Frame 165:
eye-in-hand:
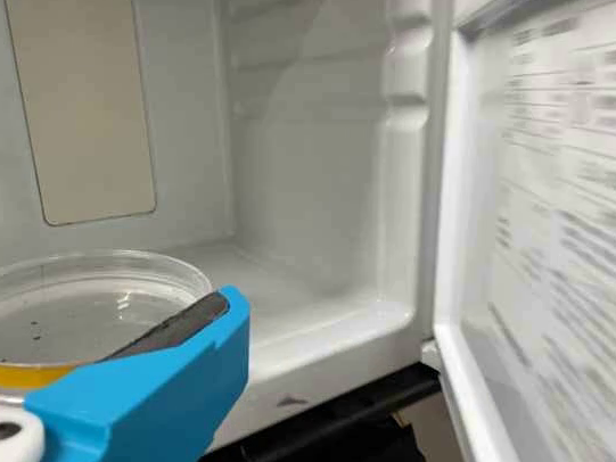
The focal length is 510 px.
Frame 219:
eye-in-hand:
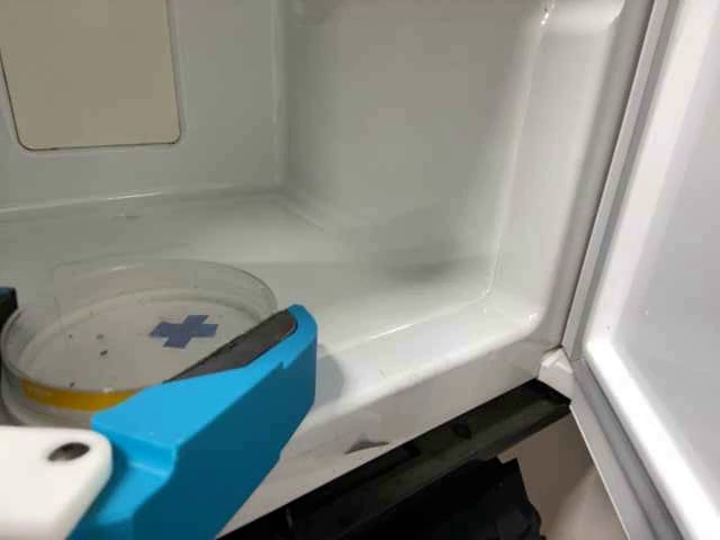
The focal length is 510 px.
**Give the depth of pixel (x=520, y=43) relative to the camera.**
8.6 in

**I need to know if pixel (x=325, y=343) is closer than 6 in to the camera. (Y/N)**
N

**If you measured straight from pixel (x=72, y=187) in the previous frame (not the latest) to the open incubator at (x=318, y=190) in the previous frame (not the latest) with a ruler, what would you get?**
8.4 in

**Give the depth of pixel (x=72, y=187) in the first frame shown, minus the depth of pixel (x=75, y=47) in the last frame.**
5.4 in

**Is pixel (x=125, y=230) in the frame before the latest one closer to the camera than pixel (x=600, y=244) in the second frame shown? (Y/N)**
N

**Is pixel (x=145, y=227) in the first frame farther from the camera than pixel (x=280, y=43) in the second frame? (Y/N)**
Y

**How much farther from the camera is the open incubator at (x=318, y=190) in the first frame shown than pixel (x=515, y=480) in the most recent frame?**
6.1 in

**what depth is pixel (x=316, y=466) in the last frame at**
7.4 in

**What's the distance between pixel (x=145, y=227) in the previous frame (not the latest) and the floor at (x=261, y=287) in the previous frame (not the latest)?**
5.8 in

